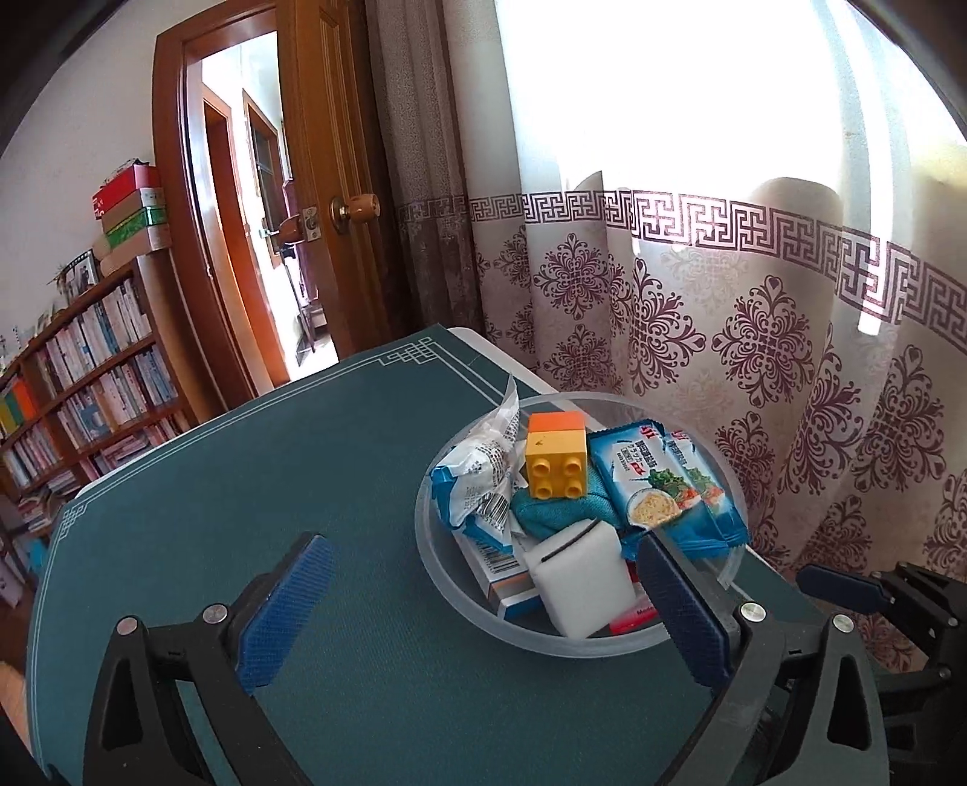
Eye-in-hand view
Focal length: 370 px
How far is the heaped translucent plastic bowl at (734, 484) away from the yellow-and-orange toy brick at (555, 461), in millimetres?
About 145 millimetres
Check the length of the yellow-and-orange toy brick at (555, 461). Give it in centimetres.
About 4.8 centimetres
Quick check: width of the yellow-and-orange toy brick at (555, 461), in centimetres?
About 3.1 centimetres
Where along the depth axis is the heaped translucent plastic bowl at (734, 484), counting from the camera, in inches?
About 8.6 inches
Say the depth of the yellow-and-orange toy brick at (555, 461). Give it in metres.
About 0.186 metres
